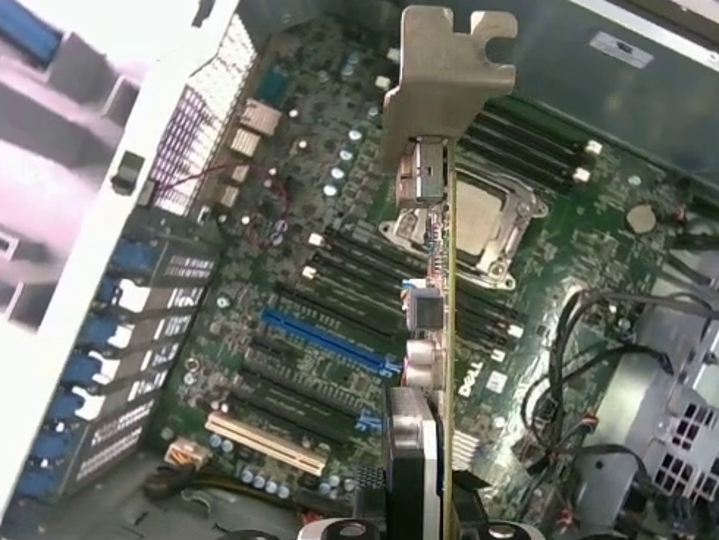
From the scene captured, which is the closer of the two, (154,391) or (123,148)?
(123,148)

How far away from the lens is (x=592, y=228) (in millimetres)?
399

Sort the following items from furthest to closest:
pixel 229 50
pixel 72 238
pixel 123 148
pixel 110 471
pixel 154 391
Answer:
pixel 72 238 > pixel 154 391 > pixel 110 471 > pixel 229 50 > pixel 123 148

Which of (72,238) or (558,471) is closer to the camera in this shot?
(558,471)

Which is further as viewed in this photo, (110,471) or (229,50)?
(110,471)

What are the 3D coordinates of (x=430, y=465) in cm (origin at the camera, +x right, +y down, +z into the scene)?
(1.6, 4.4, 12.7)

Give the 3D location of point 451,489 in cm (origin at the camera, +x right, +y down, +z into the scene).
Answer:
(2.1, 5.0, 12.8)

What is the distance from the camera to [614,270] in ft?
1.307

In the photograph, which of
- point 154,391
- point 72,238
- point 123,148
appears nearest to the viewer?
point 123,148

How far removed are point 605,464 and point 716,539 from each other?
0.341ft

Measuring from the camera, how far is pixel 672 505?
0.309 metres

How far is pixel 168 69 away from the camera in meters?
0.259

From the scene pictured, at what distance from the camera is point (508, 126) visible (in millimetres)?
400

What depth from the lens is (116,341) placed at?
0.300 meters

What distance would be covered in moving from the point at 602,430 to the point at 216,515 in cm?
27.3

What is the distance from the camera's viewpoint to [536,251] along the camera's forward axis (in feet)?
1.311

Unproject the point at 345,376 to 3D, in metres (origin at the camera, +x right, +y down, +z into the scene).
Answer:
(-0.009, 0.075, 0.401)

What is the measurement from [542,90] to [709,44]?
131mm

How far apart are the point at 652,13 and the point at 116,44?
1.171 feet

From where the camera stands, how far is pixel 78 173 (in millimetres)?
430

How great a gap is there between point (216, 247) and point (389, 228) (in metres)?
0.118

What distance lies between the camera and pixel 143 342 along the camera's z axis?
32.9cm

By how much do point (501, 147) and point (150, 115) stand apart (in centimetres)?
23.6
